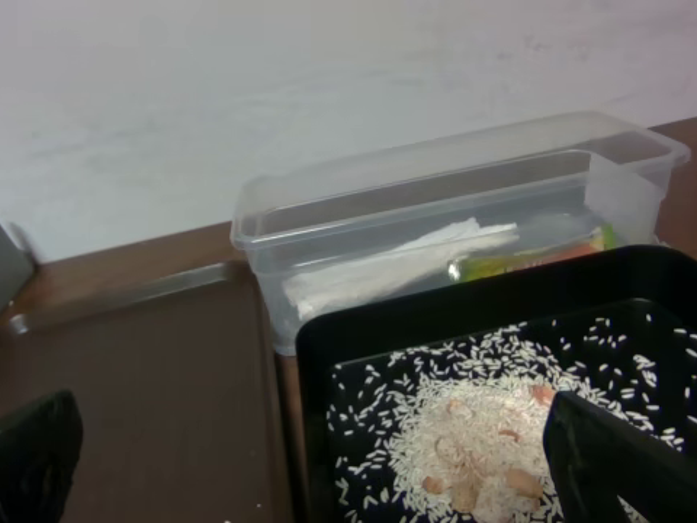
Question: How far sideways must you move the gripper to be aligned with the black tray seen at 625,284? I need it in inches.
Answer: Around 9.1in right.

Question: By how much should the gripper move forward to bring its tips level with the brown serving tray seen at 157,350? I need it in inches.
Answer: Close to 10.5in.

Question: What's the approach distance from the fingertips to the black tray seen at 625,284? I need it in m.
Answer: 0.232m in the pointing direction.

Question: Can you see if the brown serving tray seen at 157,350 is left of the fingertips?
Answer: yes

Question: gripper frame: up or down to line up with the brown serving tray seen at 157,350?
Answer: You'd move down.

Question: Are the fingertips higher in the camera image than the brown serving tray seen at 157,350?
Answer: No.

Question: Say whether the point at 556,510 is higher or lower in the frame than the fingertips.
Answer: In the frame, the point at 556,510 appears lower than the fingertips.

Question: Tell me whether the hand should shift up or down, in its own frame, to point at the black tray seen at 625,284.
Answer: Move down.

